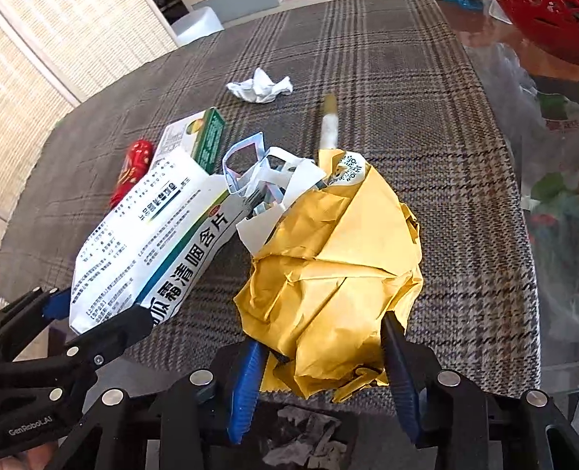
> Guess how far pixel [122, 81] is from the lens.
Seen from the camera, pixel [122, 81] lies at a depth of 56.0 centimetres.
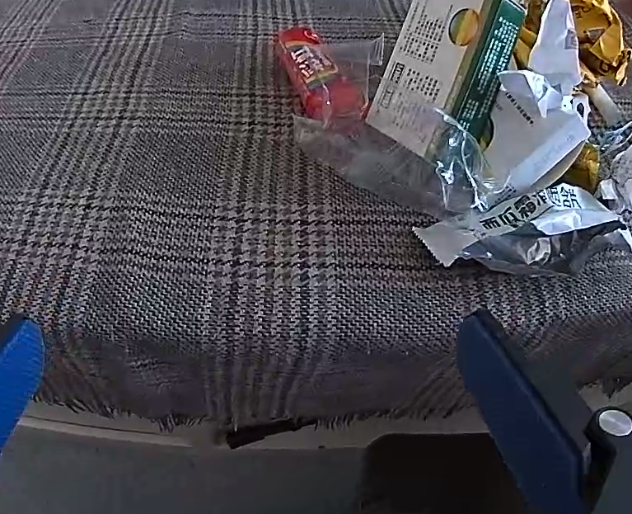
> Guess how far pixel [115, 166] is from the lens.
Seen from the camera, pixel [115, 166] lies at a depth of 28.6 centimetres.
